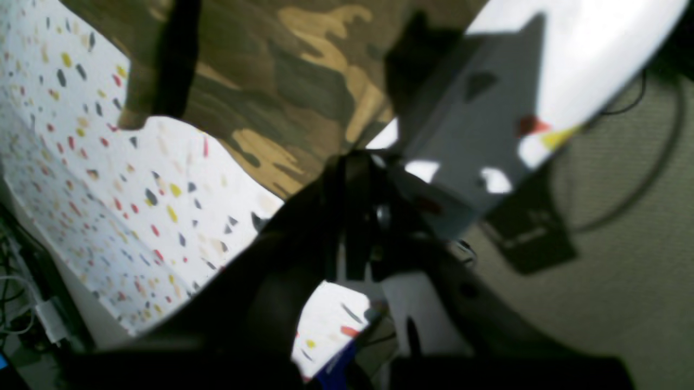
Weighing the cloth at (281, 82) against pixel (84, 237) for camera distance, the nearer is the cloth at (281, 82).
The range from the camera to pixel (236, 160) is 5.8 in.
The camera sees pixel (431, 166) at a depth of 3.9 in.
Pixel (431, 166) lies at a distance from the cloth at (281, 82) of about 2.7 in.
Straight-line distance, pixel (84, 237) to pixel (249, 163): 12.9 in.
